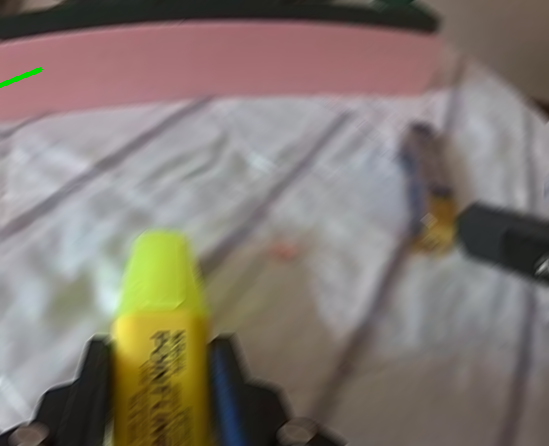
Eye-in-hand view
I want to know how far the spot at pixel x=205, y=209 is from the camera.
Depth: 17.2 cm.
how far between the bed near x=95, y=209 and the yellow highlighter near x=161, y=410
Roughly 9.3 cm.
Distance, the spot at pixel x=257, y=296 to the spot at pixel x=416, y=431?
The distance is about 7.0 cm.
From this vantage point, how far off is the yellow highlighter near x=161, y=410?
I'd estimate 9.3 cm.
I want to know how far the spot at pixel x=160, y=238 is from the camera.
13.0 cm or so.
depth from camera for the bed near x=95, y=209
I'd estimate 16.0 cm.
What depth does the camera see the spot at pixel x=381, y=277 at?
16.6 cm from the camera.
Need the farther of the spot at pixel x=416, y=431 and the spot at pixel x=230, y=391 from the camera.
the spot at pixel x=416, y=431
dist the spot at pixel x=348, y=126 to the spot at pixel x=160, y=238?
approx 14.6 cm
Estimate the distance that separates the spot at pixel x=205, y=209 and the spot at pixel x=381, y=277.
Estimated: 7.3 cm.
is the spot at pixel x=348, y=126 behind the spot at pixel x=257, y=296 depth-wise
yes
